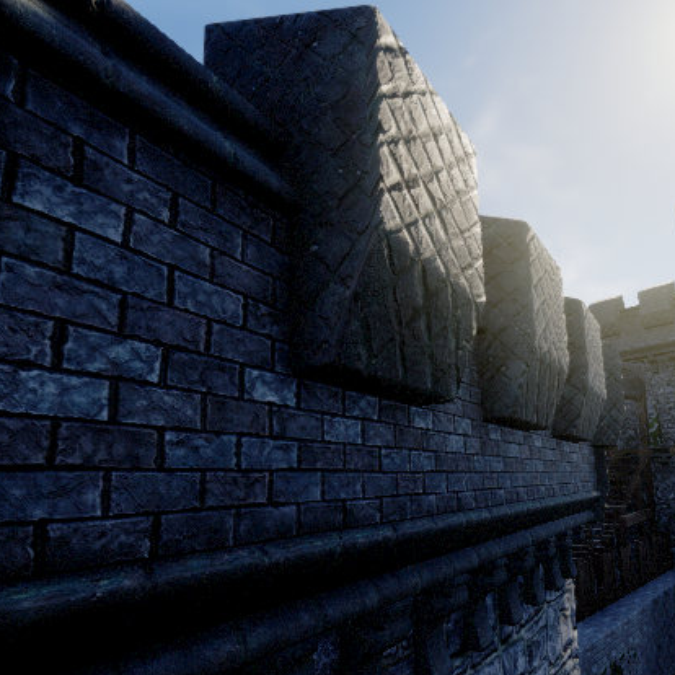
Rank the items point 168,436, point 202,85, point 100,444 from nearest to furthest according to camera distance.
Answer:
point 100,444 → point 168,436 → point 202,85

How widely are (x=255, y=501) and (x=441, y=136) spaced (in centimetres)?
237

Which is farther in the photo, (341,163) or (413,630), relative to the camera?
(413,630)

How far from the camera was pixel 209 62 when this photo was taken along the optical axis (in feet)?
11.4

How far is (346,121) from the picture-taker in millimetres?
2679

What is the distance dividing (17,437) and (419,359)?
6.45 feet

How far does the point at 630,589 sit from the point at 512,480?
16.7 m

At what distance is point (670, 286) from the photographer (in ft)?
77.4

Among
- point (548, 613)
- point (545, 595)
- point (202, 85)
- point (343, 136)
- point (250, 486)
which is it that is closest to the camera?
point (250, 486)

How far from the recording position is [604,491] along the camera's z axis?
28.2 ft

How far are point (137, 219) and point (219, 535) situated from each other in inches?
48.2

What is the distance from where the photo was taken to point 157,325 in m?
2.02

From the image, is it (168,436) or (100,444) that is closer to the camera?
(100,444)

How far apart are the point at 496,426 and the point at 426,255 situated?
8.50ft

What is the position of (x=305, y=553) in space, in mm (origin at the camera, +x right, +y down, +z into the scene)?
(-141, 994, 2317)

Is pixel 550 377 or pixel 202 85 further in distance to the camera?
pixel 550 377

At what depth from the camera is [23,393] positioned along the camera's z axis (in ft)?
5.30

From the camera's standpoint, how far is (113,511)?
1738mm

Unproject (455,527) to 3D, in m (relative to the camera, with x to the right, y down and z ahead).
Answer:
(0.88, 1.40, 3.63)

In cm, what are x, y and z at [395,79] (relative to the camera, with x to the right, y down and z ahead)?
(32, -129, 283)

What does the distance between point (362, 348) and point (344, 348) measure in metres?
0.14

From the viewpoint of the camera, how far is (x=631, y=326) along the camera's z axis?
24.7m

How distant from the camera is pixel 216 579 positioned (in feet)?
6.32
